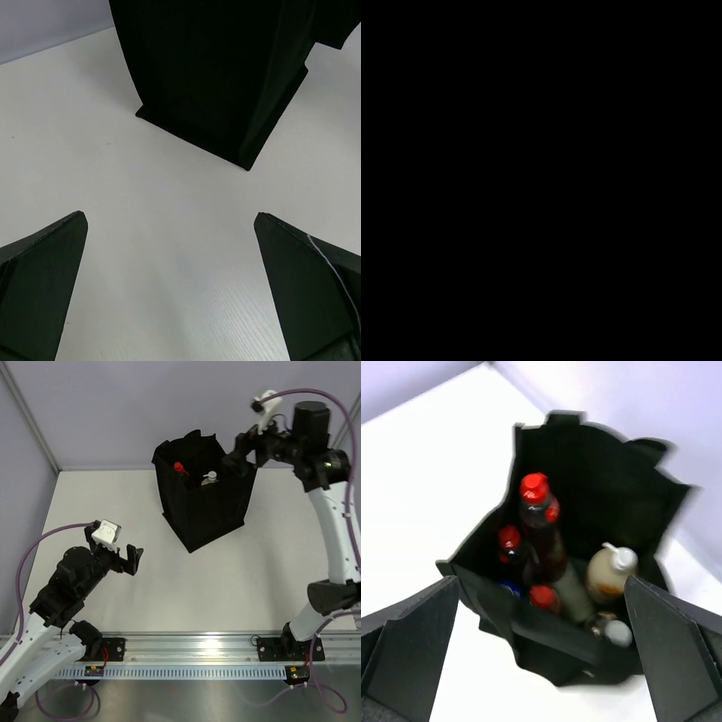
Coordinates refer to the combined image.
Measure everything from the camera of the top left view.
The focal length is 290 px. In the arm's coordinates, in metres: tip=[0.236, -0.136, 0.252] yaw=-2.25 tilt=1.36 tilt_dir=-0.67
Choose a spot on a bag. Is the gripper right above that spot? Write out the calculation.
Bag: pixel (213, 75)
Going straight down, the gripper lands at: (178, 292)
Error right in the picture ≈ 0.039 m
Error up in the picture ≈ 0.208 m
Picture right, in the arm's axes = (cos(yaw), sin(yaw)) = (cos(-2.25), sin(-2.25)) = (-0.628, -0.778)
Picture up, in the arm's axes = (-sin(yaw), cos(yaw)) = (0.778, -0.628)
Move = error right · picture right + error up · picture up = 0.039 · (-0.628, -0.778) + 0.208 · (0.778, -0.628) = (0.137, -0.161) m
Target = tip + move = (0.236, -0.136) + (0.137, -0.161) = (0.373, -0.297) m
Length of the move = √(0.137² + (-0.161)²) = 0.211 m
Lined up (within 0.02 m)? 0.211 ≥ 0.02, so no
